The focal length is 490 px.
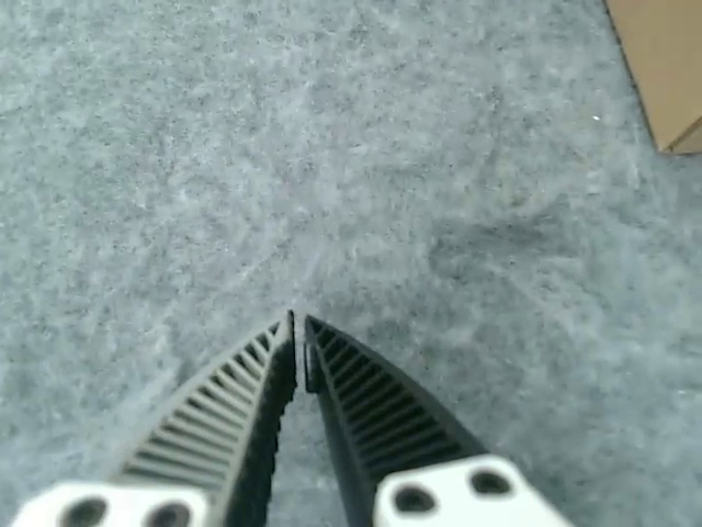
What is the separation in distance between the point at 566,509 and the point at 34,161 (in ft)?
0.657

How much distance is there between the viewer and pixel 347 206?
162 millimetres

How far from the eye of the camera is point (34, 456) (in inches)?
5.58

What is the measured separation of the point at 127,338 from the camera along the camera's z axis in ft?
0.501

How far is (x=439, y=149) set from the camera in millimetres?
167

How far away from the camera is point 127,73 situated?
7.03 inches

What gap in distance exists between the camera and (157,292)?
0.514ft

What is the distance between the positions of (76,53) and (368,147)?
11.4 cm

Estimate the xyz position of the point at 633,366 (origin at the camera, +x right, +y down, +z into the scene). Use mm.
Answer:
(83, 28, 146)

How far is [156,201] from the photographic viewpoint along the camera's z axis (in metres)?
0.165

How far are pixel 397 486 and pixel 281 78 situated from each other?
145mm

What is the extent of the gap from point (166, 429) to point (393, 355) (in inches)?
2.95

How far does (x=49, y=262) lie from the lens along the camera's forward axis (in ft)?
0.527

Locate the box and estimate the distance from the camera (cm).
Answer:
(664,66), 16.1 cm

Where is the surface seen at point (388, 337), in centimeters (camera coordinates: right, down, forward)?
(1.2, 2.1, 15.0)
